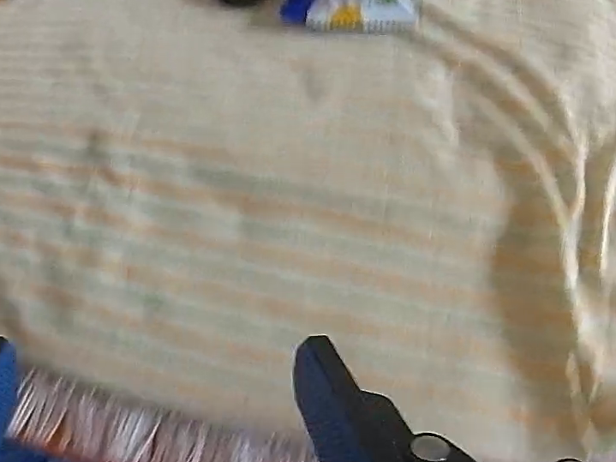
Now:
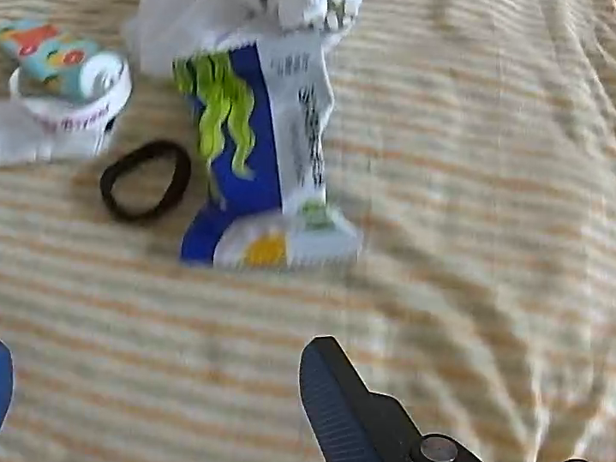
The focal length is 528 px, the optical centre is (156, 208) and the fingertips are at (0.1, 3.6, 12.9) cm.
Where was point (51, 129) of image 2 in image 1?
out of view
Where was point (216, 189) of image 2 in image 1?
out of view
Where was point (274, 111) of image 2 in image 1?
out of view
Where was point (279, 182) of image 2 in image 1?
out of view
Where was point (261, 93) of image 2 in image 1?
out of view
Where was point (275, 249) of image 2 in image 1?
[353, 16]
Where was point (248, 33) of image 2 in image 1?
out of view
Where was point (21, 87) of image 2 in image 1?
out of view
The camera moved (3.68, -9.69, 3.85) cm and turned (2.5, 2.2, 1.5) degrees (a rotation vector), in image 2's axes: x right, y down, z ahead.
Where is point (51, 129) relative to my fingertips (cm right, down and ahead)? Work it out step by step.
Same point in image 1: out of view, so can't triangulate
Depth by eye ≈ 22.7 cm
Right of the camera = (x − centre x) × depth ÷ focal length = (51 − 156) × 22.7 ÷ 528 = -4.5 cm
Down from the camera = (y − centre y) × depth ÷ focal length = (129 − 208) × 22.7 ÷ 528 = -3.4 cm
Offset = (right, down, depth) − fingertips = (-4.5, -3.4, 22.7) − (0.1, 3.6, 12.9) = (-4.6, -7.0, 9.8) cm
Between the fingers? no
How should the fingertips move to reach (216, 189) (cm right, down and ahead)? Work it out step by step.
Same point in image 1: out of view, so can't triangulate
Depth by eye ≈ 19.0 cm
Right of the camera = (x − centre x) × depth ÷ focal length = (216 − 156) × 19.0 ÷ 528 = 2.2 cm
Down from the camera = (y − centre y) × depth ÷ focal length = (189 − 208) × 19.0 ÷ 528 = -0.7 cm
Offset = (right, down, depth) − fingertips = (2.2, -0.7, 19.0) − (0.1, 3.6, 12.9) = (2.1, -4.3, 6.1) cm
Between the fingers? no
